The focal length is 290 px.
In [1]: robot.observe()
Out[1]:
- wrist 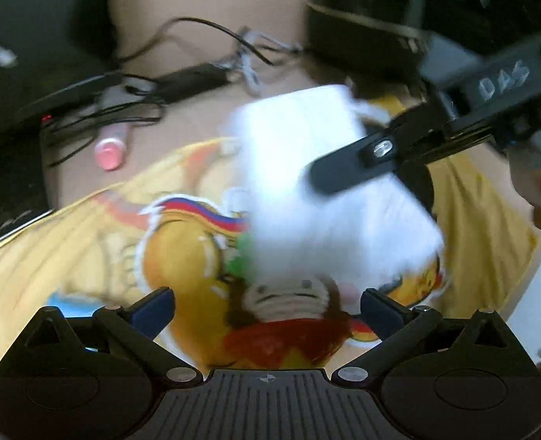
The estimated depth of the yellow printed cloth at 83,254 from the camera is 22.0 centimetres.
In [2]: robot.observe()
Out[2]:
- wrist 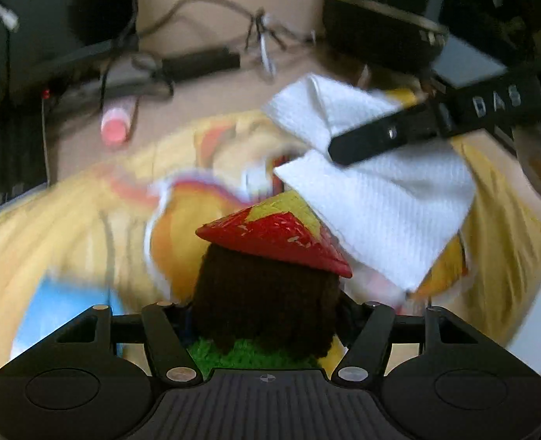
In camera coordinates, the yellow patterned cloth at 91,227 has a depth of 19.9 centimetres.
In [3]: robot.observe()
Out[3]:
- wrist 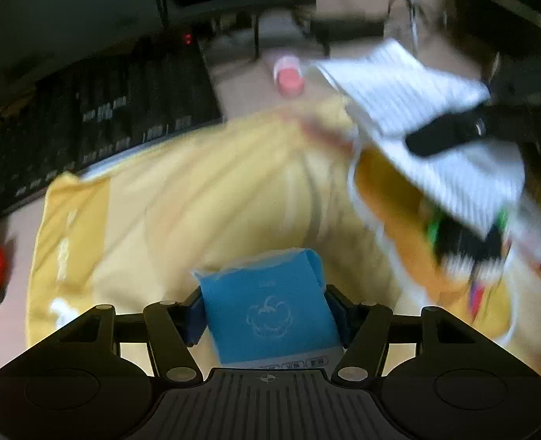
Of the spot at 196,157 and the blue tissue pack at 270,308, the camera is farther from the spot at 196,157.
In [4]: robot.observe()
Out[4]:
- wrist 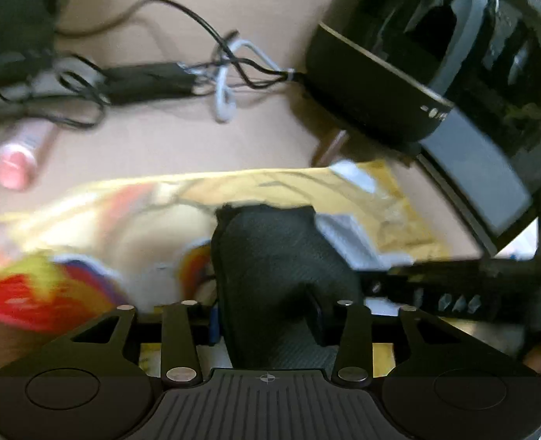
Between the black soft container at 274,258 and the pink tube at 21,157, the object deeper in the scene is the pink tube.
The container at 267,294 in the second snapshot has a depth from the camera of 11.4 centimetres.
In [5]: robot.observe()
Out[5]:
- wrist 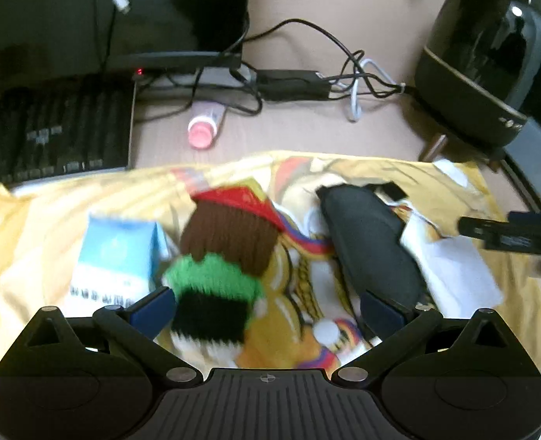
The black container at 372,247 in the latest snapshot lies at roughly 23.8 centimetres from the camera.
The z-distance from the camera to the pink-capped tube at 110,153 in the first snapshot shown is 27.7 centimetres.
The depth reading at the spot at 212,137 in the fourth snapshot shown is 30.1 centimetres.
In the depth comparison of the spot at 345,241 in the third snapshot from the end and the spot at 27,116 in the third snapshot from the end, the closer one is the spot at 345,241 in the third snapshot from the end.
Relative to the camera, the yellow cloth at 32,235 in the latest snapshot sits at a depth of 20.7 centimetres.
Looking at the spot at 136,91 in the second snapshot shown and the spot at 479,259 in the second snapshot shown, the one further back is the spot at 136,91 in the second snapshot shown.
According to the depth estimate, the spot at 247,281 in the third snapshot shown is 12.3 centimetres from the camera.
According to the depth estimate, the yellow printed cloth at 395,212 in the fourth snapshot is 33.1 centimetres from the camera.
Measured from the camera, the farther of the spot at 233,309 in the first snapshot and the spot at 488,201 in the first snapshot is the spot at 488,201 in the first snapshot.
